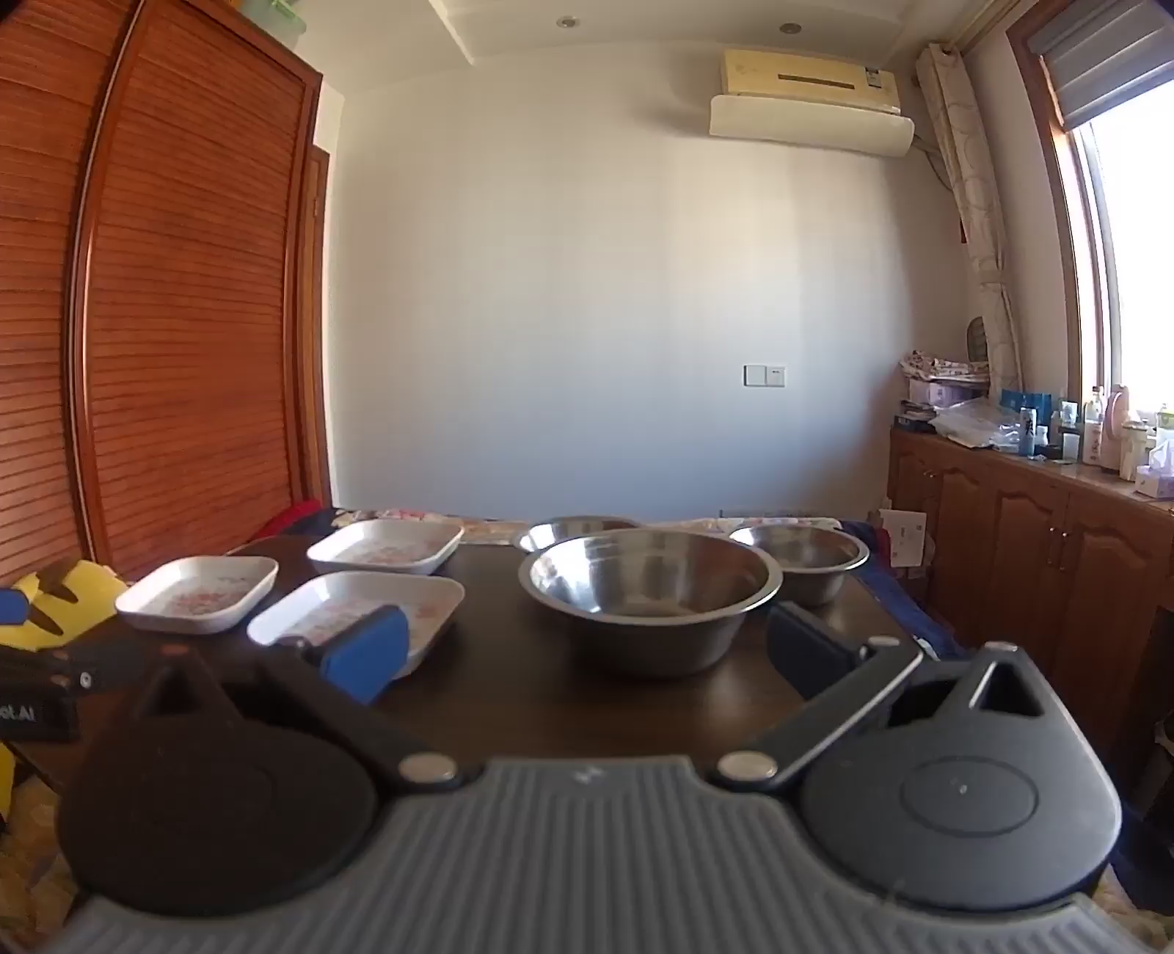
I'm about to grab the large bowl at (x=674, y=574). How wide is it? [mm] Leave out the unit.
=> 126
how far the large bowl at (x=674, y=574) from the steel bowl at (x=805, y=577)
[mm] Leave out the unit.
=> 98
